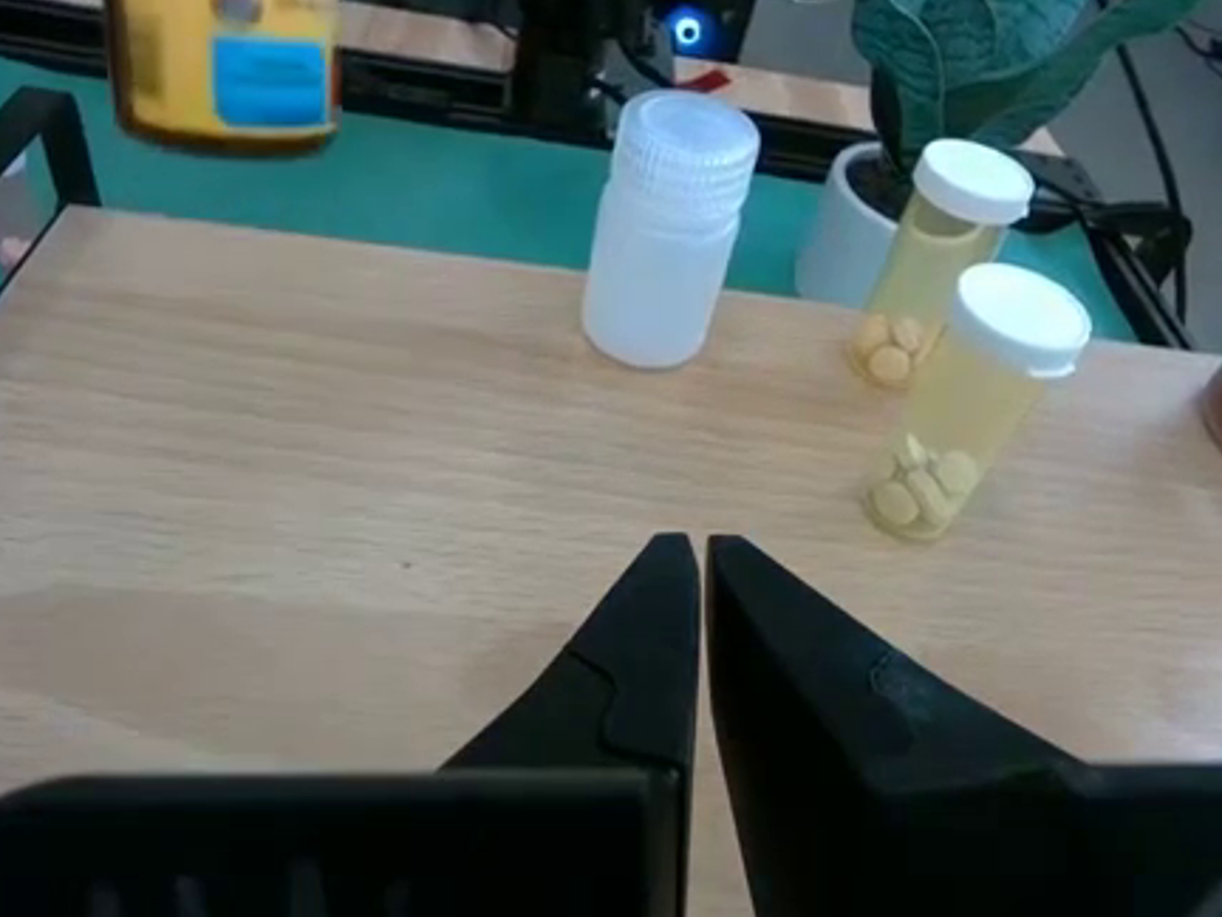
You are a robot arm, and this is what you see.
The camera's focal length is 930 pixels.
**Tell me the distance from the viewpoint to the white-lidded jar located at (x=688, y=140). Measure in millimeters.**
~198 mm.

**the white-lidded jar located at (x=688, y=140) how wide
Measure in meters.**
~0.033 m.

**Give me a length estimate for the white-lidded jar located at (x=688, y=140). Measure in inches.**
~2.6 in.

